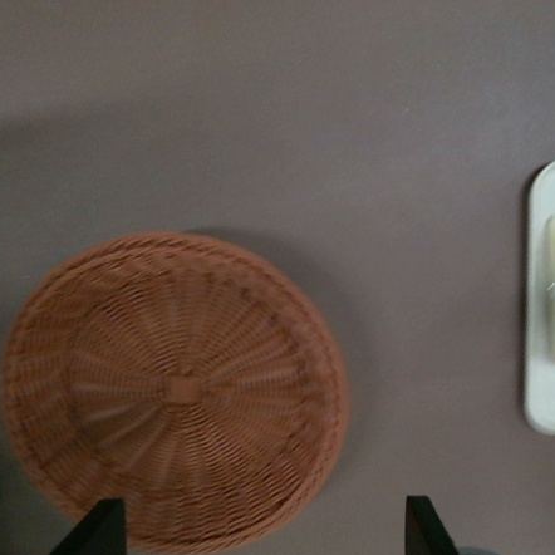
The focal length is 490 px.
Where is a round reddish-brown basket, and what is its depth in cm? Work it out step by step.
Location: (173, 383)
Endpoints: (18, 318), (332, 465)
Apparent size = √((332 - 18)² + (465 - 318)²) = 347 px
Actual size ≈ 28.6 cm
Distance = focal length · actual size / apparent size = 490 · 28.6 / 347 = 40.4 cm
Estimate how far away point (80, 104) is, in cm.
40.9
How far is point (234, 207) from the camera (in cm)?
43.3
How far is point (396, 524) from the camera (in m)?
0.512
